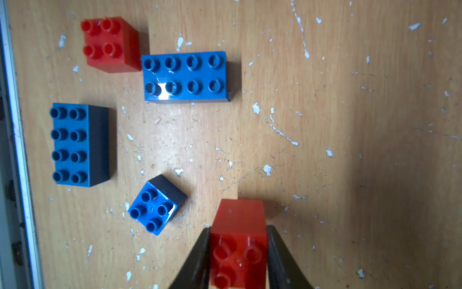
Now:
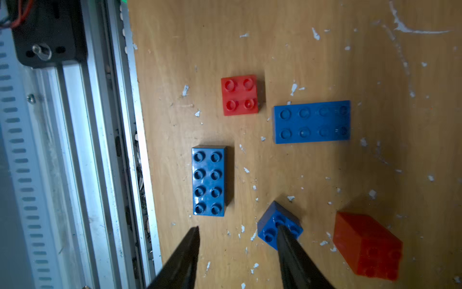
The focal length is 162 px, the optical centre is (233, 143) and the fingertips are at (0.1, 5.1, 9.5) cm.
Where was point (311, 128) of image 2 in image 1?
[179, 82]
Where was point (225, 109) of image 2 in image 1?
[86, 56]
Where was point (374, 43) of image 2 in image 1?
out of view
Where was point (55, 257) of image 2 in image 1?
out of view
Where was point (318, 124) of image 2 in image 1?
[187, 78]
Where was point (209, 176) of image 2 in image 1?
[69, 137]
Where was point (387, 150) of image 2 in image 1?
[281, 118]
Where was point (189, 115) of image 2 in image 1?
[67, 70]
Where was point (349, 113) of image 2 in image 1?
[226, 68]
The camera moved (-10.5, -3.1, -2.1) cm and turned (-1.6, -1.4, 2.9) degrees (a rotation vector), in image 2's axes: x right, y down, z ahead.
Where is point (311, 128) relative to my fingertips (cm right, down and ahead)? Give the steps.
Same point in image 1: (179, 82)
Lens distortion: small
Corrected for the turn = (179, 82) rotated by (1.6, 1.4, -2.9) degrees = (180, 80)
Disparity in x = 180 - 311 = -131 px
Pixels from centre = 180 - 233 = -53 px
Depth = (focal length * move right - pixels from centre * move ahead) / disparity = (162 * (-10.5) - (-53) * (-2.1)) / (-131) = (-1701 - 111.3) / (-131) = -1812.3 / (-131) = 13.8 cm
Right of the camera = (x - centre x) * depth / focal length = (311 - 233) * 13.8 / 162 = 6.6 cm
Down from the camera = (y - centre y) * depth / focal length = (128 - 143) * 13.8 / 162 = -1.3 cm
From the fingertips = (right, down, depth) - fingertips = (6.6, -1.3, 13.8) - (0.1, 5.1, 9.5) = (6.5, -6.4, 4.3) cm
Between the fingers? no
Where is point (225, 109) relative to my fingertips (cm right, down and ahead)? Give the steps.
Same point in image 1: (86, 56)
Lens distortion: small
Corrected for the turn = (86, 56) rotated by (1.6, 1.4, -2.9) degrees = (87, 60)
Disparity in x = 87 - 225 = -138 px
Pixels from centre = 87 - 233 = -146 px
Depth = (focal length * move right - pixels from centre * move ahead) / disparity = (162 * (-10.5) - (-146) * (-2.1)) / (-138) = (-1701 - 306.6) / (-138) = -2007.6 / (-138) = 14.5 cm
Right of the camera ~ -0.7 cm
Down from the camera ~ -2.8 cm
From the fingertips = (right, down, depth) - fingertips = (-0.7, -2.8, 14.5) - (0.1, 5.1, 9.5) = (-0.8, -7.9, 5.0) cm
Between the fingers? no
